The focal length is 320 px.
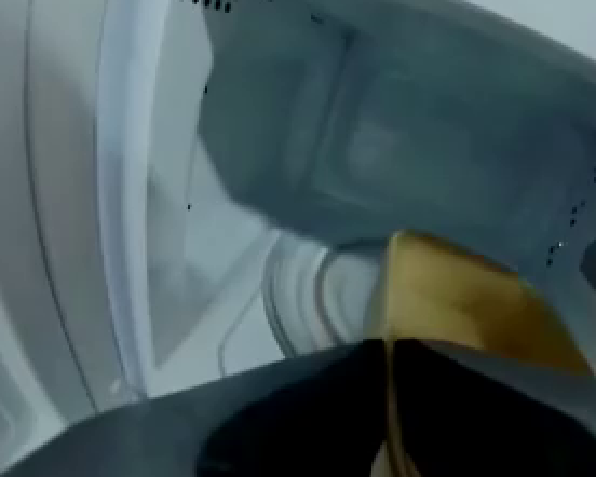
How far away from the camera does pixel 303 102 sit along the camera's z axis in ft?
0.926

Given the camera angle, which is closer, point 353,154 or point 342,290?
point 342,290

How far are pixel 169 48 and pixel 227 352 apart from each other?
14.8 cm

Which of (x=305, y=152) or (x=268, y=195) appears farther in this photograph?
(x=305, y=152)

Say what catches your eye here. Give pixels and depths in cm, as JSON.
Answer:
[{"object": "yellow container", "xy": [469, 292], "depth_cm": 18.7}]

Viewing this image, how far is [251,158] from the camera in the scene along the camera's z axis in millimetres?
240

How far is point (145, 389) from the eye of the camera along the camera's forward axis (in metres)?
0.166

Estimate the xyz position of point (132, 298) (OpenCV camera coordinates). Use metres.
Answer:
(-0.066, 0.025, 0.131)

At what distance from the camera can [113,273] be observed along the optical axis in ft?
0.380

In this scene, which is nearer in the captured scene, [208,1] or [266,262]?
[208,1]

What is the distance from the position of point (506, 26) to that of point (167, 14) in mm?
87

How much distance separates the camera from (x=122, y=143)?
0.094 metres

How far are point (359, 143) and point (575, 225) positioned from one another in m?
0.245

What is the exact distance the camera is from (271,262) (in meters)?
0.240

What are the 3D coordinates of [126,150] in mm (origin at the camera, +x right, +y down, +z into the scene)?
(-53, -25, 96)

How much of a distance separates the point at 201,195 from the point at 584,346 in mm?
311

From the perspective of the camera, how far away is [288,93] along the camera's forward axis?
250 mm

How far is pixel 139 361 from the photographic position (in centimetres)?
15.3
